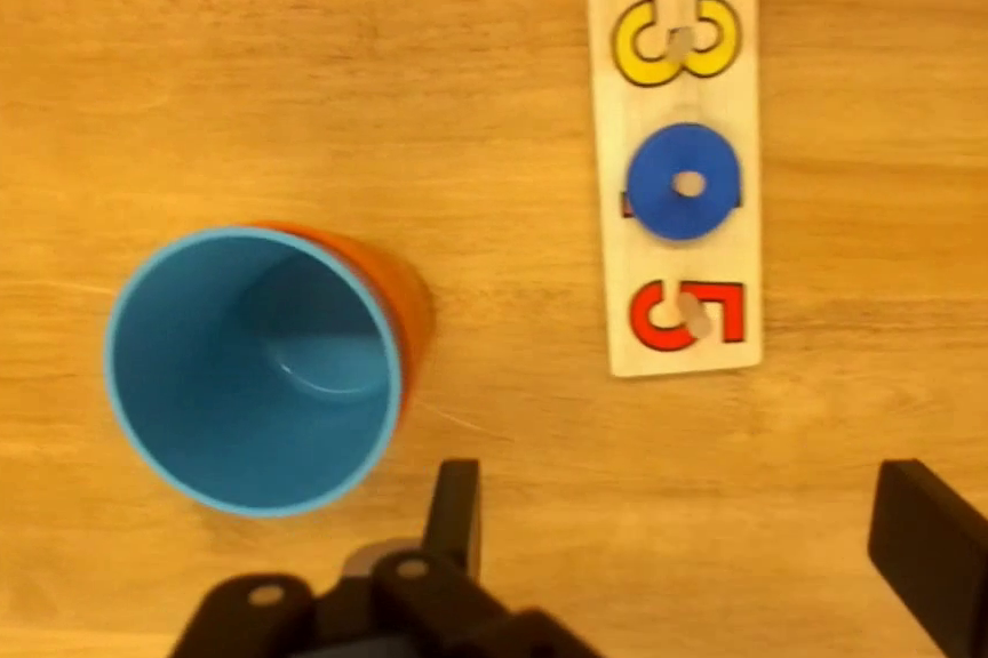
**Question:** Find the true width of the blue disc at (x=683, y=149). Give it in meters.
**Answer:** 0.036 m

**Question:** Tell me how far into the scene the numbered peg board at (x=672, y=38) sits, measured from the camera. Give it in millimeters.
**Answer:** 276 mm

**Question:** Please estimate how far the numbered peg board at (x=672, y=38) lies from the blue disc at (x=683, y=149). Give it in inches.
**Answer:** 1.4 in

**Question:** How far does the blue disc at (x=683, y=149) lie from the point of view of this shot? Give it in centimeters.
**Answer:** 27.5 cm

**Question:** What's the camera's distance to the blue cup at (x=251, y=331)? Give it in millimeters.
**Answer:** 310 mm

